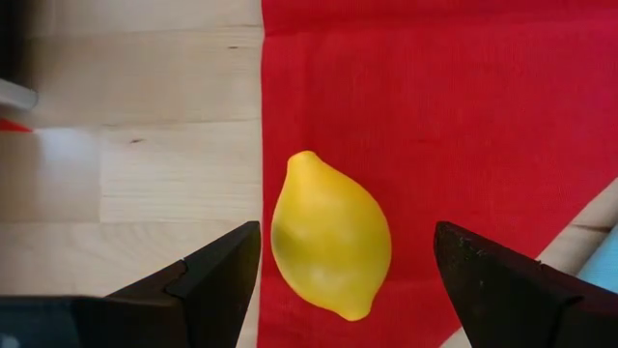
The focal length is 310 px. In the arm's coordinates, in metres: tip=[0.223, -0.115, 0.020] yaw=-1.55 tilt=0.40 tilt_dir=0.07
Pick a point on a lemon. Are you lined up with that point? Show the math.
Lemon: pixel (330, 237)
Spot straight below the gripper: (340, 231)
Error right in the picture ≈ -0.004 m
Error up in the picture ≈ -0.001 m
Picture right, in the arm's axes = (cos(yaw), sin(yaw)) = (cos(-1.55), sin(-1.55)) = (0.021, -1.000)
Picture up, in the arm's axes = (-sin(yaw), cos(yaw)) = (1.000, 0.021)
Move = error right × picture right + error up × picture up = -0.004 × (0.021, -1.000) + (-0.001) × (1.000, 0.021) = (-0.001, 0.004) m
New position = tip + move = (0.223, -0.115) + (-0.001, 0.004) = (0.222, -0.111) m
Distance to move = √((-0.001)² + 0.004²) = 0.004 m
Lined up (within 0.02 m)? 0.004 < 0.02, so yes
